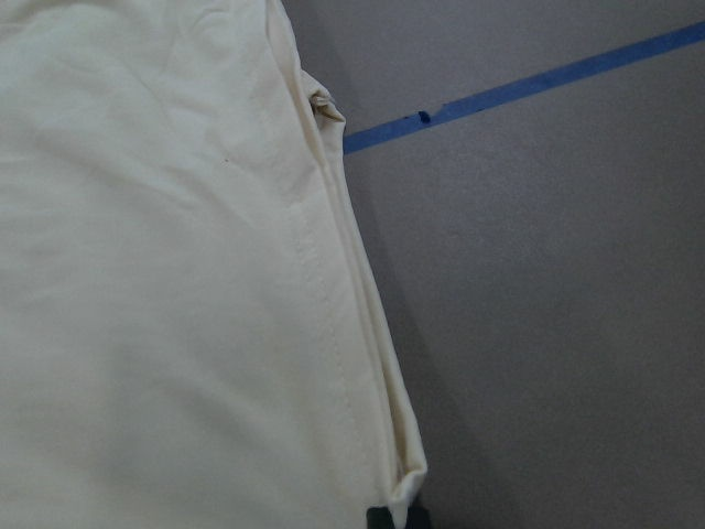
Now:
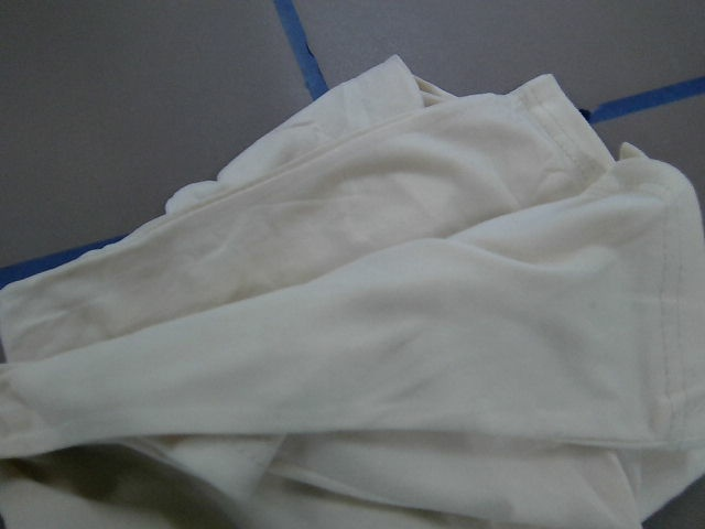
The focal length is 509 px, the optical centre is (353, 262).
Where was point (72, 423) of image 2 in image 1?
out of view
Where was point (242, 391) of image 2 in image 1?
out of view
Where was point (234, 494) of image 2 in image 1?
out of view
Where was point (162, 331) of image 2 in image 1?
out of view
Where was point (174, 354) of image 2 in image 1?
out of view
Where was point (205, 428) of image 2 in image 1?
out of view
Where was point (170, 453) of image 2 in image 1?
out of view
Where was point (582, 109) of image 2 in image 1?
[424, 113]
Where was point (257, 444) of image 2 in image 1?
out of view
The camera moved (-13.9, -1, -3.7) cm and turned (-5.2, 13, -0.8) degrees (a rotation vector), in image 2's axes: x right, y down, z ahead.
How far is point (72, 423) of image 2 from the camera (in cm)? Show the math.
Same point in image 1: out of view, so can't triangulate
Depth by eye: about 18.4 cm
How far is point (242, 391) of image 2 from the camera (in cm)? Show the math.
Same point in image 1: out of view, so can't triangulate
Depth by eye: about 18.1 cm
